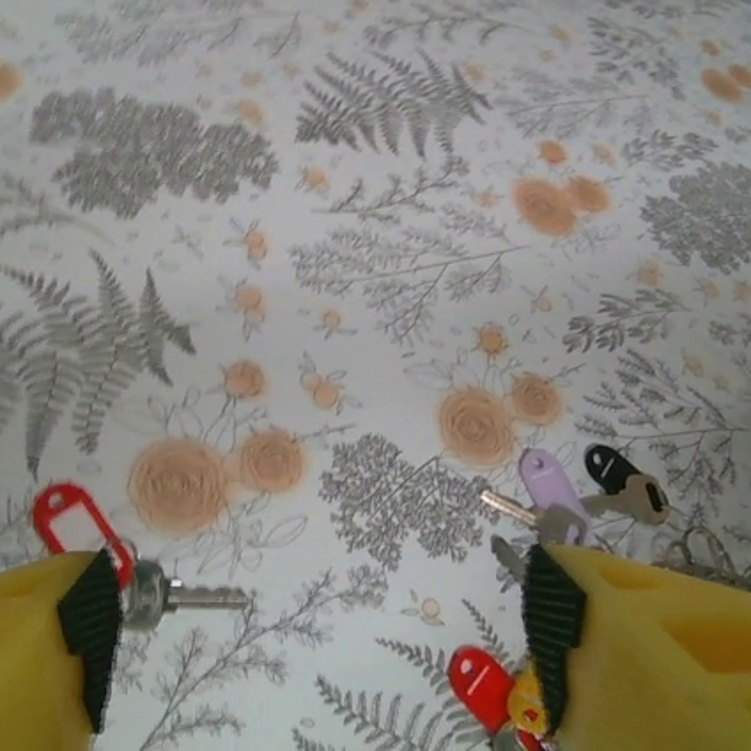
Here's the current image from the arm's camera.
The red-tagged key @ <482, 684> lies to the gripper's right.
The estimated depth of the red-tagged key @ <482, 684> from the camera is 27 cm.
